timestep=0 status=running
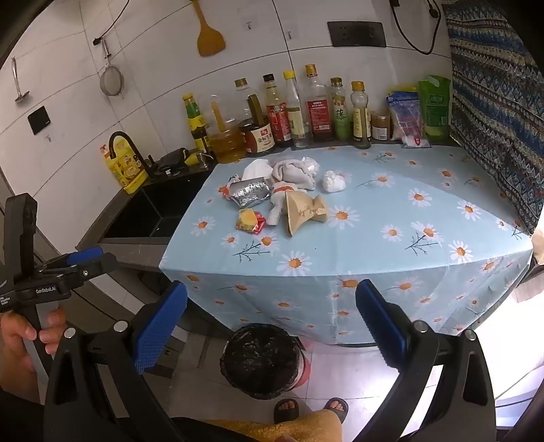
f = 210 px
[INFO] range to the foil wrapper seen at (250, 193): 17.0in
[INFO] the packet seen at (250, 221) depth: 15.9in
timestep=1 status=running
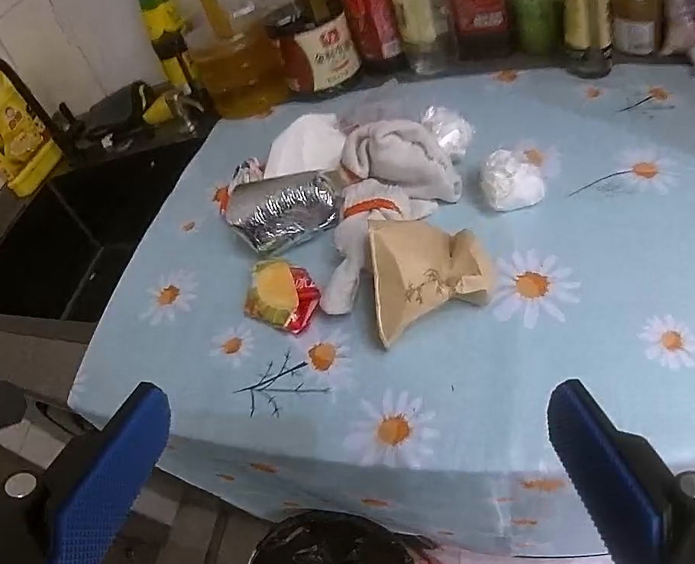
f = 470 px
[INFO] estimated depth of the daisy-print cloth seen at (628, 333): 9.9in
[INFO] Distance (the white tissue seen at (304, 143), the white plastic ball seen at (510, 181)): 7.5in
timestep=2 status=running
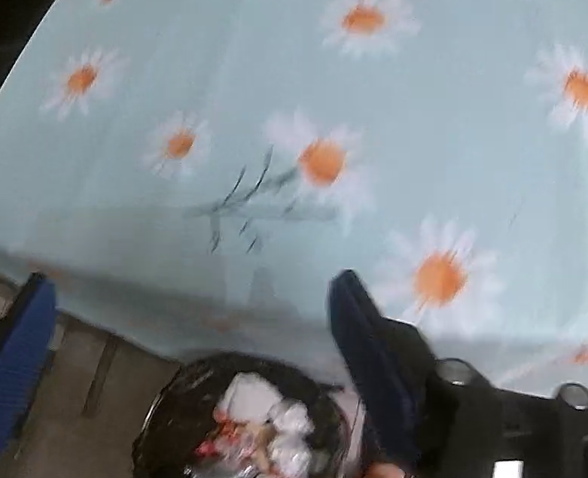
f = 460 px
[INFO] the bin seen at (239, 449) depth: 21.8in
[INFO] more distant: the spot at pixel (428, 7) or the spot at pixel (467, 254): The spot at pixel (428, 7)
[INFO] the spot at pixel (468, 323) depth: 6.8in
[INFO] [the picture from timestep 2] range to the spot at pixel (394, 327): 4.0in
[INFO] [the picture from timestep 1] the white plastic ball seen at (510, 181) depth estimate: 12.5in
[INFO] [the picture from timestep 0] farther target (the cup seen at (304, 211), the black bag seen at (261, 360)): The black bag
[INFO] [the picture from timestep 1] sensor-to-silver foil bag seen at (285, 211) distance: 14.0in
